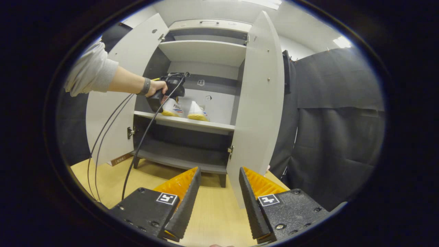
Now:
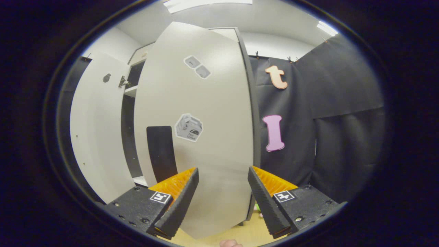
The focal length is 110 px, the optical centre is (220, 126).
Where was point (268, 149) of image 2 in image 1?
hidden
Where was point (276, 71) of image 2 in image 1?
hidden
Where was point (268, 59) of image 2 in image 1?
hidden
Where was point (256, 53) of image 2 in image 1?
hidden
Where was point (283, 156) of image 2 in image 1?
hidden
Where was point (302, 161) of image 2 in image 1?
[282, 142]
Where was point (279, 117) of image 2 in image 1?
hidden
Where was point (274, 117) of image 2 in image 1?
hidden
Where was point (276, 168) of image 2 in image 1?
hidden
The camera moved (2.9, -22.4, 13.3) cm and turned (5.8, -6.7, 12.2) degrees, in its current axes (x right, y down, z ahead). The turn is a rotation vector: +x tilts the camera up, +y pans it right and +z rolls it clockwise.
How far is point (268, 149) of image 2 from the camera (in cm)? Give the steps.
Same point in image 1: hidden, so can't triangulate
Depth by eye ≈ 73.2 cm
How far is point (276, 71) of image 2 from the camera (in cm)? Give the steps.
Same point in image 1: hidden, so can't triangulate
Depth by eye ≈ 81.1 cm
